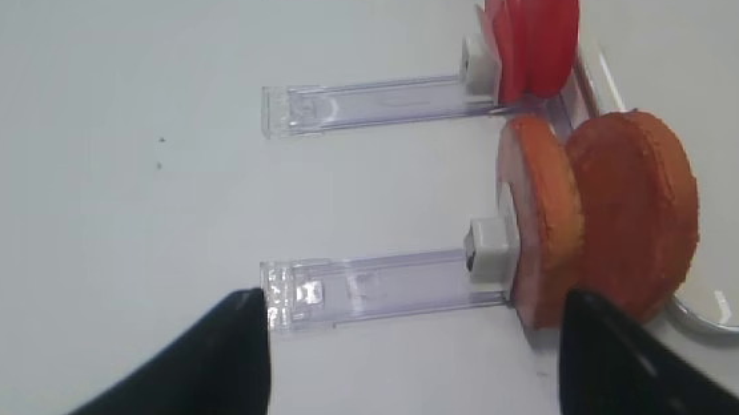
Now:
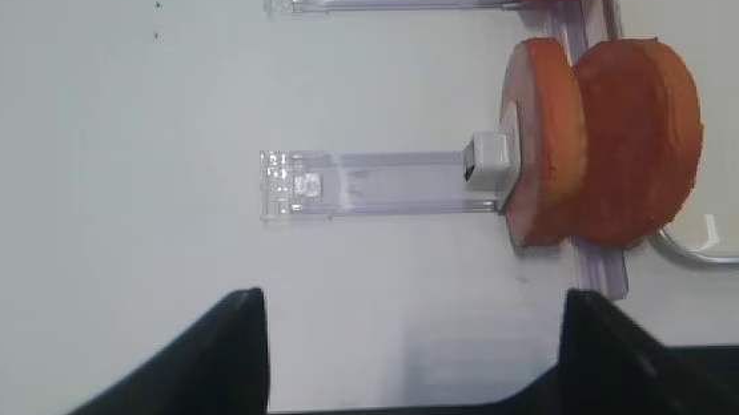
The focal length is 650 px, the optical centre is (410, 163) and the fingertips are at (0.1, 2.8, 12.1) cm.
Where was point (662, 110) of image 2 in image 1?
[652, 167]
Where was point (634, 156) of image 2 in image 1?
[633, 219]
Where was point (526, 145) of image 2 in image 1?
[524, 224]
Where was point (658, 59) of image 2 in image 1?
[639, 121]
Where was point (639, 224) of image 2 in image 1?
[651, 286]
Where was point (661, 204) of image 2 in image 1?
[668, 262]
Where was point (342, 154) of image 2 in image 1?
[344, 260]
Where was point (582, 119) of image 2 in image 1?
[573, 179]
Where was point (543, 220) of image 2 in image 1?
[549, 287]
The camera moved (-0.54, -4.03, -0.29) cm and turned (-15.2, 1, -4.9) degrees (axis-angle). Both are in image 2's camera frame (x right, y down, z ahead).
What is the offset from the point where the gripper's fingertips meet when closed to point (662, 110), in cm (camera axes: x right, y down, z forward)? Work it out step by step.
Same point in image 1: (652, 167)
Lens distortion: small
Without the rotation = (652, 167) rotated by (15.2, -1, 4.9) degrees = (652, 13)
Shift in y = 13 − 110 = -97 px
Pixels from centre = 13 − 163 = -150 px
Depth = (focal length × move down − pixels from centre × move ahead) / shift = (650 × (-4.03) − (-150) × (-0.29)) / (-97) = (-2619.5 − 43.5) / (-97) = -2663 / (-97) = 27.5 cm
Right of the camera = (x − centre x) × depth / focal length = (662 − 410) × 27.5 / 650 = 10.7 cm
Down from the camera = (y − centre y) × depth / focal length = (110 − 163) × 27.5 / 650 = -2.2 cm
From the fingertips = (right, down, depth) − fingertips = (10.7, -2.2, 27.5) − (0.1, 2.8, 12.1) = (10.6, -5.0, 15.4) cm
Between the fingers? no
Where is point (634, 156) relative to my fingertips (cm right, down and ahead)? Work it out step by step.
Same point in image 1: (633, 219)
Lens distortion: small
Without the rotation = (633, 219) rotated by (15.2, -1, 4.9) degrees = (624, 64)
Shift in y = 64 − 156 = -92 px
Pixels from centre = 64 − 163 = -99 px
Depth = (focal length × move down − pixels from centre × move ahead) / shift = (650 × (-4.03) − (-99) × (-0.29)) / (-92) = (-2619.5 − 28.71) / (-92) = -2648.21 / (-92) = 28.8 cm
Right of the camera = (x − centre x) × depth / focal length = (634 − 410) × 28.8 / 650 = 9.9 cm
Down from the camera = (y − centre y) × depth / focal length = (156 − 163) × 28.8 / 650 = -0.3 cm
From the fingertips = (right, down, depth) − fingertips = (9.9, -0.3, 28.8) − (0.1, 2.8, 12.1) = (9.8, -3.1, 16.7) cm
Between the fingers? no
